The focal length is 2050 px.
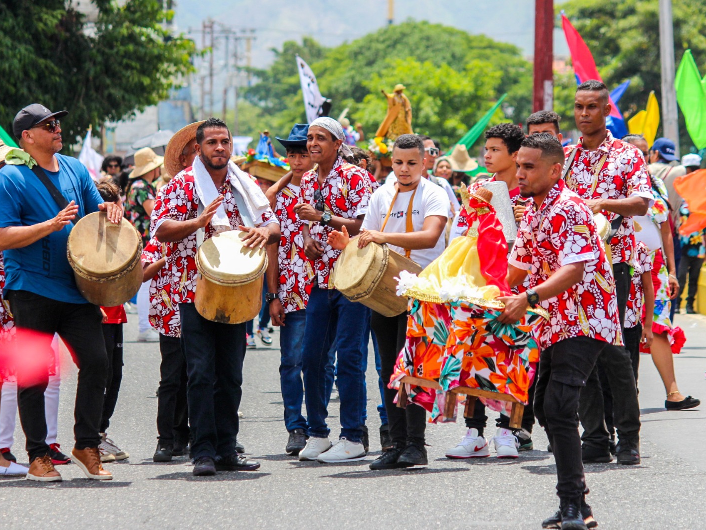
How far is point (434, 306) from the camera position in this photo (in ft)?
36.0

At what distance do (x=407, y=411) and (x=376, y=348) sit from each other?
380 cm

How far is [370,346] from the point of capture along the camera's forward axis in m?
24.7

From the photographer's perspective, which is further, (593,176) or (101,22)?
(101,22)

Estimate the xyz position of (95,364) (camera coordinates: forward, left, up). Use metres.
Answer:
(11.53, 1.45, -0.56)

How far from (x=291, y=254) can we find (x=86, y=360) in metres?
2.24

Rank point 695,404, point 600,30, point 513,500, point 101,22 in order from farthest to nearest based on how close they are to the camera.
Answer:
point 600,30 > point 101,22 > point 695,404 > point 513,500

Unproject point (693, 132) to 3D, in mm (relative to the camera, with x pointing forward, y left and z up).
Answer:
(22668, -3775, 1472)

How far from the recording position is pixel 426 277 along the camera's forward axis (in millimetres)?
11012

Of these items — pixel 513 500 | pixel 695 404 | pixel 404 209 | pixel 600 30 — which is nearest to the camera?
pixel 513 500

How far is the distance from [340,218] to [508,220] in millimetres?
2045

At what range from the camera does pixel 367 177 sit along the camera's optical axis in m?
13.2

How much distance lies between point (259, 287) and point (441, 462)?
5.47ft

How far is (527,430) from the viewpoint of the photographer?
13.4 m

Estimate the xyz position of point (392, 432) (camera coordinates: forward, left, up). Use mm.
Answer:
(12164, -236, -996)

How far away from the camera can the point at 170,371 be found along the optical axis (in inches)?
506

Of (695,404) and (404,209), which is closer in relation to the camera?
(404,209)

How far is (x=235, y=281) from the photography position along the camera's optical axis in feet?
37.2

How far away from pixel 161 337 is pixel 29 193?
1765mm

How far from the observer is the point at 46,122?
11552 mm

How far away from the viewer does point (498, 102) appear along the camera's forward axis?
2796 centimetres

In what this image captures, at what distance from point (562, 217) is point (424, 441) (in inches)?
116
